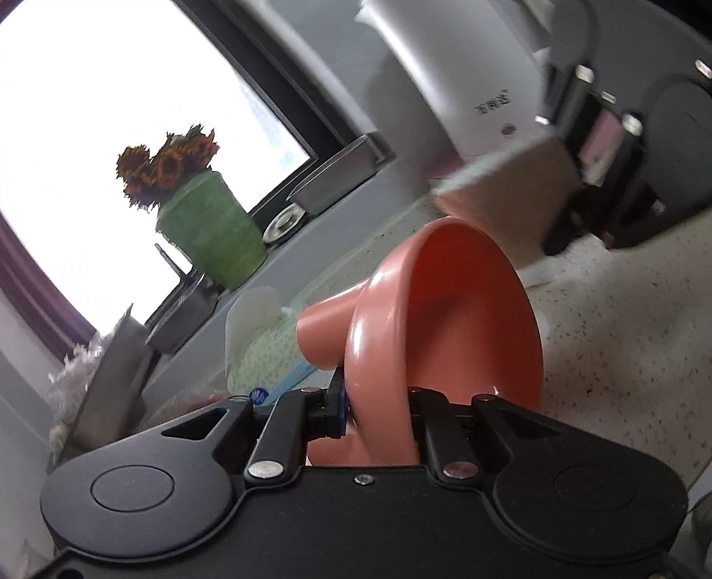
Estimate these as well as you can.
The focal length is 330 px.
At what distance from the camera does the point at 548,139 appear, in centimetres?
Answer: Close to 12 cm.
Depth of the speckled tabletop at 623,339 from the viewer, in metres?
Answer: I'd say 0.16 m.
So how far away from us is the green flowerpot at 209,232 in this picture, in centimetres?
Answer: It's roughly 39 cm from the lens.
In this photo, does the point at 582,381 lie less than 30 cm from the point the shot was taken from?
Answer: Yes.
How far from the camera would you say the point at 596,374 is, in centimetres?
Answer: About 16 cm.
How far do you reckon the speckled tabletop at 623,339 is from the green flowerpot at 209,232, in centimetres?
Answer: Around 44 cm.
